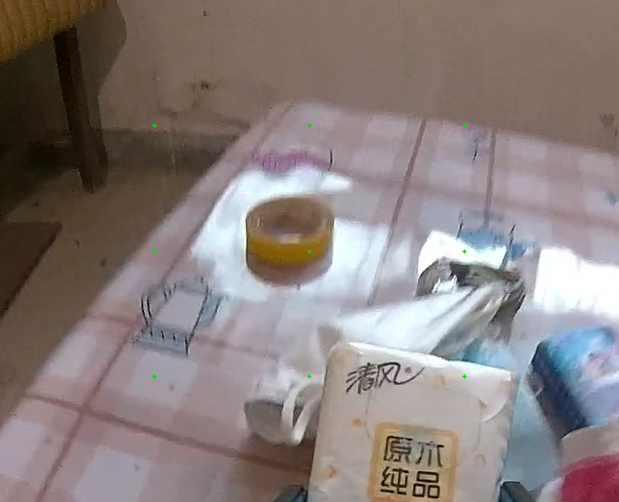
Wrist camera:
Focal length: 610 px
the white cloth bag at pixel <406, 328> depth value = 10.6 inches.
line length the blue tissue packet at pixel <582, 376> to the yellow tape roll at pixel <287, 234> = 8.5 inches.
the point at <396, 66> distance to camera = 44.9 inches.
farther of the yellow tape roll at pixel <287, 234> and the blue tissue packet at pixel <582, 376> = The yellow tape roll.
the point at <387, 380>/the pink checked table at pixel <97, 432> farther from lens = The pink checked table at pixel <97, 432>.
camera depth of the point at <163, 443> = 11.6 inches.
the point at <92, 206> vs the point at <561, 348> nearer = The point at <561, 348>.
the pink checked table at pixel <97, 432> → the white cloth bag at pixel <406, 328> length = 6.8 inches.
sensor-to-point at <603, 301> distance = 14.7 inches.
